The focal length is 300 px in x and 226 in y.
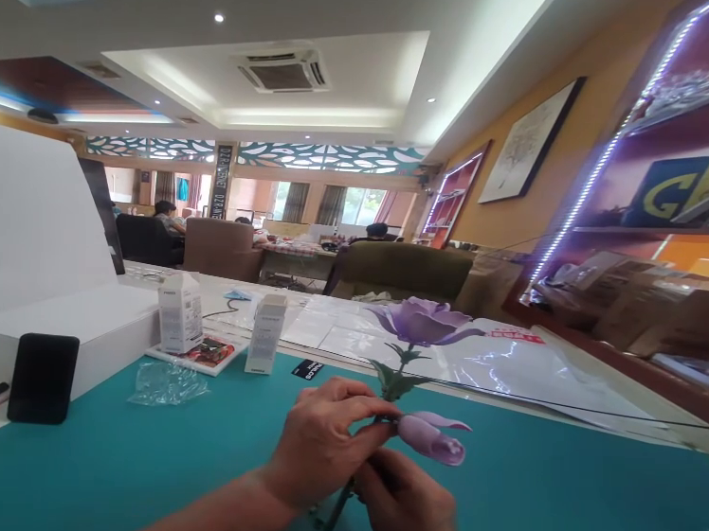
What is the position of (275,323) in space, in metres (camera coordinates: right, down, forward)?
(-0.149, 0.150, 0.556)

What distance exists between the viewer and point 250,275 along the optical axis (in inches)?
131.77

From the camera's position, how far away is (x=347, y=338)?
922mm

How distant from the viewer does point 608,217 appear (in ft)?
5.488

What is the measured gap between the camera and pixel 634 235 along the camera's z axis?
1.686 meters

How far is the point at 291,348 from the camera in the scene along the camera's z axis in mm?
744

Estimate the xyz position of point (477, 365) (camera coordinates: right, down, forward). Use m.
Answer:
(0.350, 0.403, 1.023)

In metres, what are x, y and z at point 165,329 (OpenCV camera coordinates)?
(-0.391, 0.179, 0.542)

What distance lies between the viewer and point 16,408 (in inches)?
11.41

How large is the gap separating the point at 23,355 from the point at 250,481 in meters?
0.403

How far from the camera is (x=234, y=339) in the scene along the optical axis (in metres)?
0.703

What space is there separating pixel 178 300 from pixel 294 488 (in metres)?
0.472

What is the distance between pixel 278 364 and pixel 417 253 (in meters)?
1.615

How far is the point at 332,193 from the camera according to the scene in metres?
7.985

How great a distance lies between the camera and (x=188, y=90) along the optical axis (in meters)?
4.670
